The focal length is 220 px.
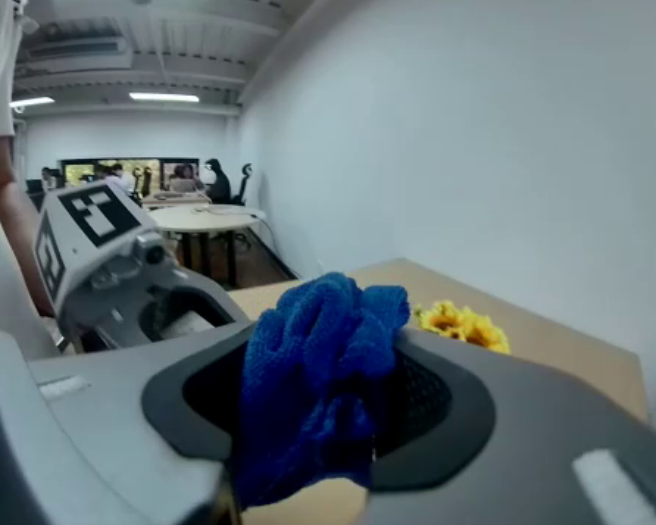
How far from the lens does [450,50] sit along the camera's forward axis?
0.544 m

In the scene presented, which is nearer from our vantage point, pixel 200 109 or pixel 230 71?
pixel 230 71

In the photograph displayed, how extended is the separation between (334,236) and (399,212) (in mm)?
564

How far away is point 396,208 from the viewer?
3.233 feet

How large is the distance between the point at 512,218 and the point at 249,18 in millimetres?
2604

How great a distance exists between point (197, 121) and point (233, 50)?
1.920m

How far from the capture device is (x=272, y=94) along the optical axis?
1987 millimetres

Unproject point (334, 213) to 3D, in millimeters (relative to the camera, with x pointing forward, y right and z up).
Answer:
(1417, 44, 314)

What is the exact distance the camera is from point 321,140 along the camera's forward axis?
138.8 cm

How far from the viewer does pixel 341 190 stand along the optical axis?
1306 mm

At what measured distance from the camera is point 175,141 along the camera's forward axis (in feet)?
11.234

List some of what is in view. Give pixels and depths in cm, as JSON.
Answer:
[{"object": "bunched blue cloth", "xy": [312, 377], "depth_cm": 8.1}]

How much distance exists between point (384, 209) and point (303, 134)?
1032 mm

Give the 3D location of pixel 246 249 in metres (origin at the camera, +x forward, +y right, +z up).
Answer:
(2.784, -1.055, 0.152)

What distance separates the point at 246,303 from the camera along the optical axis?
57.6cm

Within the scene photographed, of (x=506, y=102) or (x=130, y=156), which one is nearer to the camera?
(x=506, y=102)

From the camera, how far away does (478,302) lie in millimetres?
656

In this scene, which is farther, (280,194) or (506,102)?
(280,194)
